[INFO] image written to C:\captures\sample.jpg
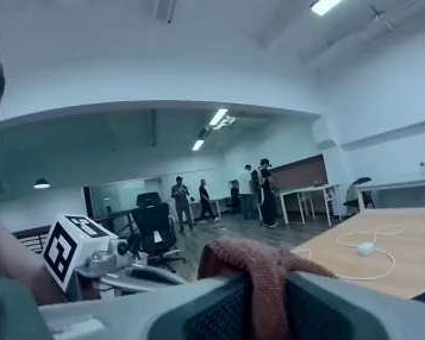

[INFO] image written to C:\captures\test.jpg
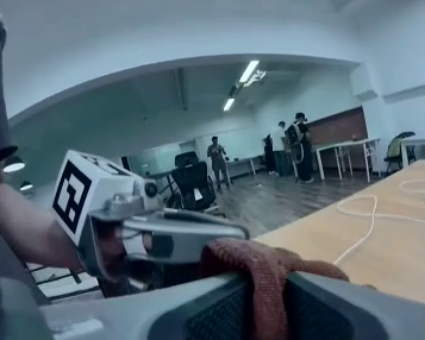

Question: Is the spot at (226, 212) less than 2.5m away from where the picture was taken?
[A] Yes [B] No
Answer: [B]

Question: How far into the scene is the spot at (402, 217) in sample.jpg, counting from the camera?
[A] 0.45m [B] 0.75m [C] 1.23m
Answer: [A]

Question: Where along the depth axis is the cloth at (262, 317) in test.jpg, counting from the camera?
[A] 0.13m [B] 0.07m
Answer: [B]

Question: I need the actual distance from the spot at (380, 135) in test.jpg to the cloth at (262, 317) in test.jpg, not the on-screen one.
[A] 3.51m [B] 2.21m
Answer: [A]

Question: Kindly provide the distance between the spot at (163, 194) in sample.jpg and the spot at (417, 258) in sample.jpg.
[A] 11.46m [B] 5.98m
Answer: [B]

